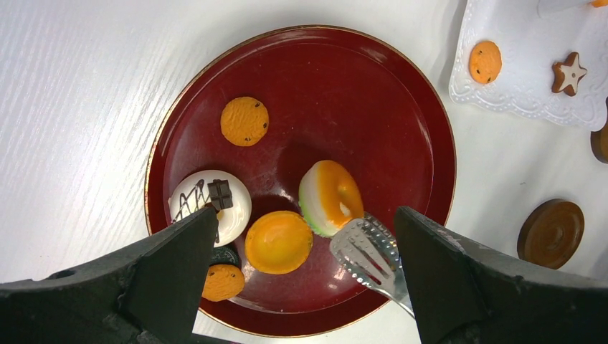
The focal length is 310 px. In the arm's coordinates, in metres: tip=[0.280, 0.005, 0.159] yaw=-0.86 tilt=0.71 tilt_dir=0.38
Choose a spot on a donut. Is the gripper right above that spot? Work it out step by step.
Donut: at (330, 197)
Spot straight below the gripper: (262, 160)
Gap right in the picture: about 0.046 m
Gap up in the picture: about -0.023 m
Picture right, in the arm's axes = (cos(yaw), sin(yaw)) = (cos(-0.86), sin(-0.86)) = (0.652, -0.758)
Picture up, in the arm's axes = (-sin(yaw), cos(yaw)) = (0.758, 0.652)
Move = gap right * picture right + gap up * picture up = 0.046 * (0.652, -0.758) + (-0.023) * (0.758, 0.652) = (0.013, -0.050) m
Goal = tip + move = (0.280, 0.005) + (0.013, -0.050) = (0.293, -0.045) m
Length of the move = sqrt(0.013^2 + (-0.050)^2) = 0.052 m
Lined up (within 0.02 m)? 0.052 >= 0.02, so no
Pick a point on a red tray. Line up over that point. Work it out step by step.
Red tray: at (344, 93)
Spot straight below the gripper: (262, 160)
Gap right in the picture: about 0.080 m
Gap up in the picture: about 0.061 m
Picture right, in the arm's axes = (cos(yaw), sin(yaw)) = (cos(-0.86), sin(-0.86)) = (0.652, -0.758)
Picture up, in the arm's axes = (-sin(yaw), cos(yaw)) = (0.758, 0.652)
Move = gap right * picture right + gap up * picture up = 0.080 * (0.652, -0.758) + 0.061 * (0.758, 0.652) = (0.098, -0.021) m
Goal = tip + move = (0.280, 0.005) + (0.098, -0.021) = (0.378, -0.016) m
Length of the move = sqrt(0.098^2 + (-0.021)^2) = 0.100 m
Lined up before moving (within 0.02 m)? 0.100 >= 0.02, so no
